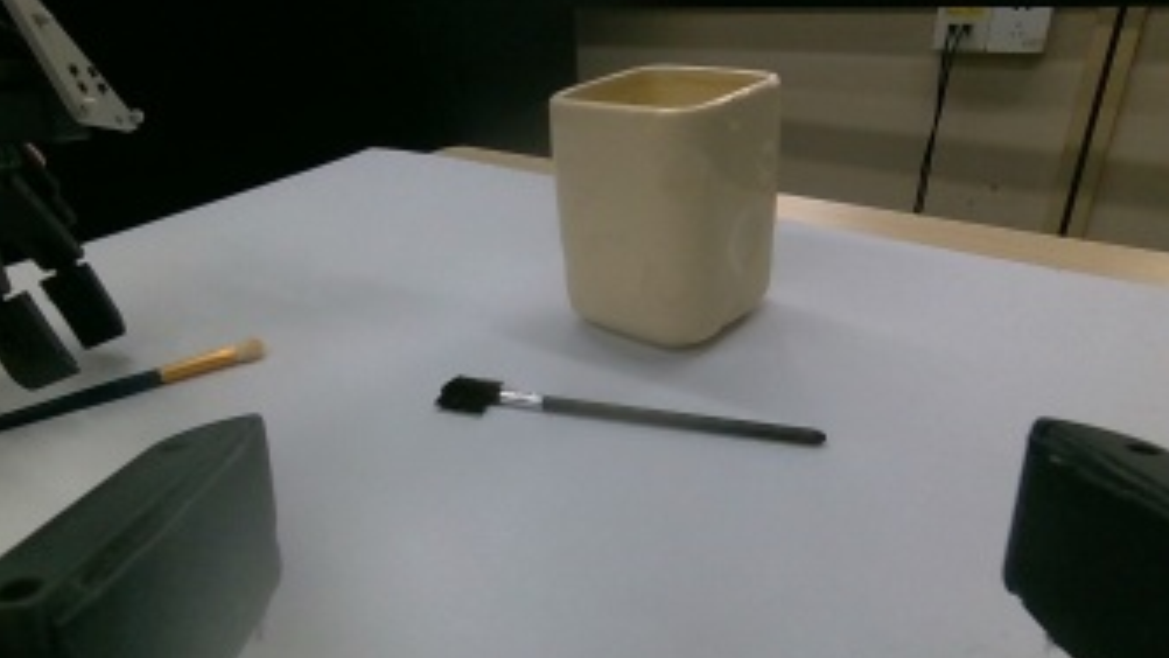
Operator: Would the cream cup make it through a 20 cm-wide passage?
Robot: Yes.
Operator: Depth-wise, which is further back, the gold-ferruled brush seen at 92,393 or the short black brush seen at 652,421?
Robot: Probably the gold-ferruled brush.
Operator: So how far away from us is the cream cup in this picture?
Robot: Maybe 30.9 cm.
